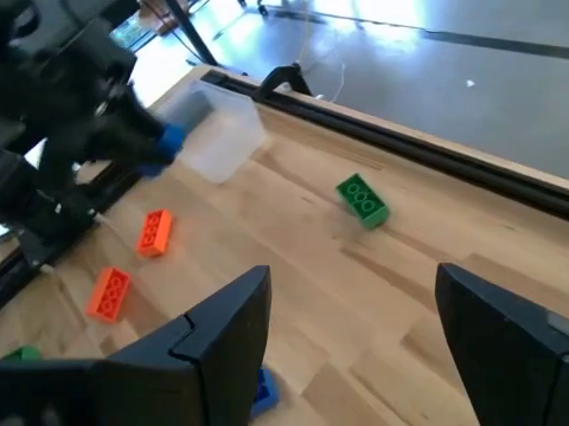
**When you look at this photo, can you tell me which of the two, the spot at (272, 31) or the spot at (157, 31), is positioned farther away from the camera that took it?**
the spot at (157, 31)

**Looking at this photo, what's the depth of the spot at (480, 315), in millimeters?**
about 77 millimetres

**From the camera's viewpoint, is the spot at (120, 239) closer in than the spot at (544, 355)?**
no

